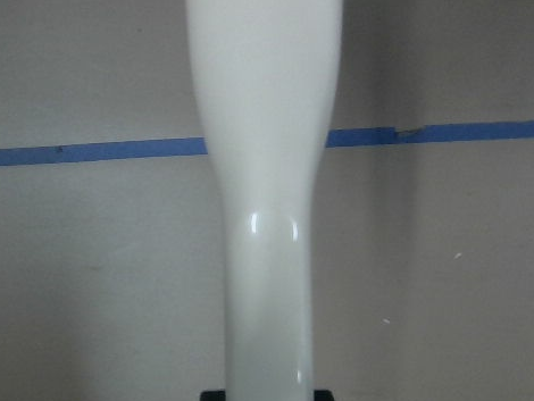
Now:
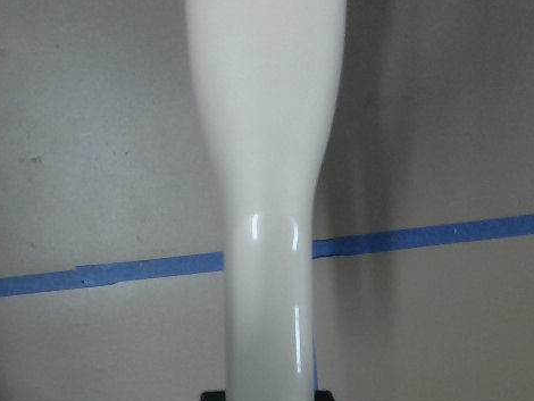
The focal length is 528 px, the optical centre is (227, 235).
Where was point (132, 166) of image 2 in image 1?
out of view
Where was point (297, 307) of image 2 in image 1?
moved
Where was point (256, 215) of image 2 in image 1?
moved
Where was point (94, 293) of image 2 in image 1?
out of view
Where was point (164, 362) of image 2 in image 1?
out of view
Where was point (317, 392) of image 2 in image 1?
on the gripper
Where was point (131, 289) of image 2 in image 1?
out of view
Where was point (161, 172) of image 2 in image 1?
out of view
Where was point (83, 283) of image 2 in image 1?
out of view
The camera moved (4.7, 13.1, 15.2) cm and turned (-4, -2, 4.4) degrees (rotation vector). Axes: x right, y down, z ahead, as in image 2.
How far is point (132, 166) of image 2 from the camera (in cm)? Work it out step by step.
In image 1: out of view, so can't triangulate
Estimated depth: about 22.7 cm
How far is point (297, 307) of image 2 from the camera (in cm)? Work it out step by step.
In image 1: it moved, so can't triangulate
Estimated depth: about 13.9 cm
